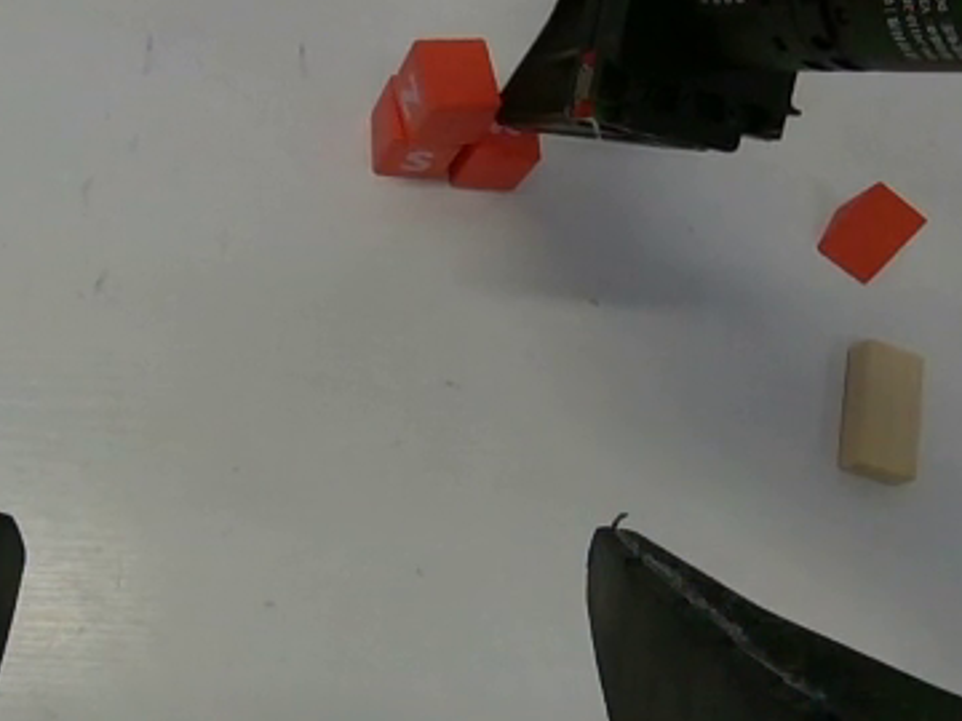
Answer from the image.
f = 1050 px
Of the red block located at column 490, row 164 and the cube located at column 877, row 222, the object with the larger distance to the gripper's fingertips is the cube.
To reach the plain tan block located at column 883, row 377, the red block located at column 490, row 164 would have to move horizontally in the image, toward the right.
Toward the plain tan block located at column 883, row 377, the cube located at column 877, row 222 must move in the image in this vertical direction: down.
